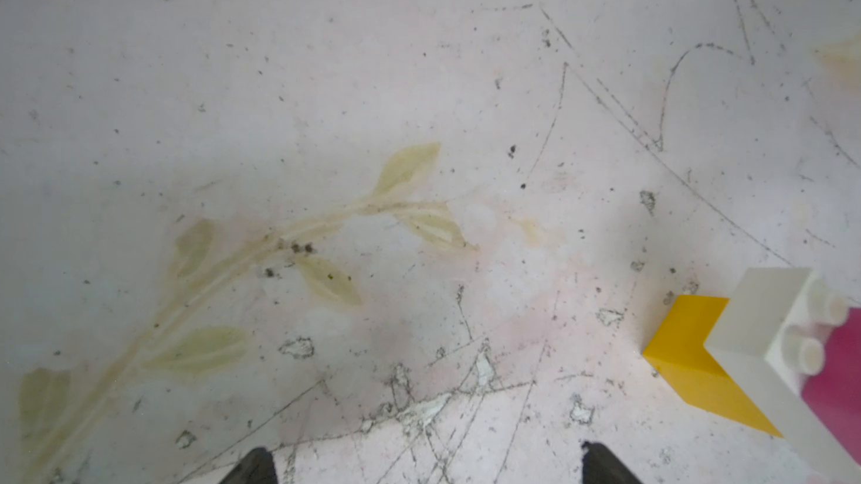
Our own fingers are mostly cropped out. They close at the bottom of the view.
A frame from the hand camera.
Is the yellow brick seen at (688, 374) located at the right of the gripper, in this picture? yep
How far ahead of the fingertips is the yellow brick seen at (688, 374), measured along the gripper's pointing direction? 0.051 m
